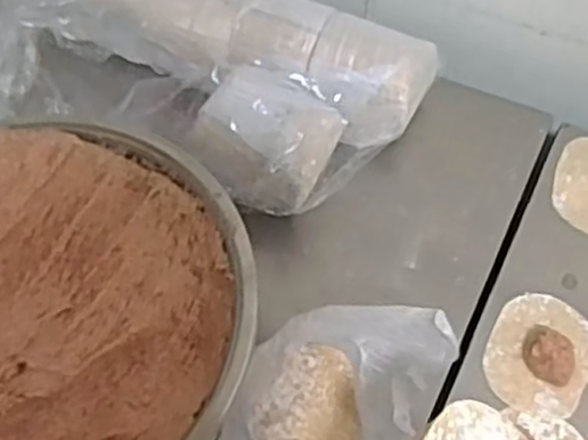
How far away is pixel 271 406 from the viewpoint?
53.8cm

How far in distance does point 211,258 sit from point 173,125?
0.132 meters

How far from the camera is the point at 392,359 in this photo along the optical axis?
515 millimetres

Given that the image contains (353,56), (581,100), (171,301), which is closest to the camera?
(171,301)

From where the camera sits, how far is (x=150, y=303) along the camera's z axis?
481 millimetres

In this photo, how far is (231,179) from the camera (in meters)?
0.585

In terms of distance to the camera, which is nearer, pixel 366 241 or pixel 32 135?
pixel 32 135

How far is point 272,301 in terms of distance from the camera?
23.38 inches

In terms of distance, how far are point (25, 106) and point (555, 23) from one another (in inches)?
16.76

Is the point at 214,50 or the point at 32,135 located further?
the point at 214,50

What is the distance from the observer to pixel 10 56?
612 millimetres

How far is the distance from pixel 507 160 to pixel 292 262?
199 millimetres

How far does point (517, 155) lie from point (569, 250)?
95 millimetres

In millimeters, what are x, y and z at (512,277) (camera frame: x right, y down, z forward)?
(164, 43, 598)

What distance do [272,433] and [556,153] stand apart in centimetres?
32.4

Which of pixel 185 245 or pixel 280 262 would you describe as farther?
pixel 280 262

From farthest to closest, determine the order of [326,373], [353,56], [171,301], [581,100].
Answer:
[581,100], [353,56], [326,373], [171,301]

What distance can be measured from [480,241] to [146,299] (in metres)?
0.273

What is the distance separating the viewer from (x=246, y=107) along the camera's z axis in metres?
0.580

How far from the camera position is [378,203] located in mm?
650

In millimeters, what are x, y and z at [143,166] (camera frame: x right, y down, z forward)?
(-100, -35, 540)

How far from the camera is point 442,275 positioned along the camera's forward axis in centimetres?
61.1

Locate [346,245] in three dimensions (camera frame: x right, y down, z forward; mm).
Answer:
(42, 20, 632)
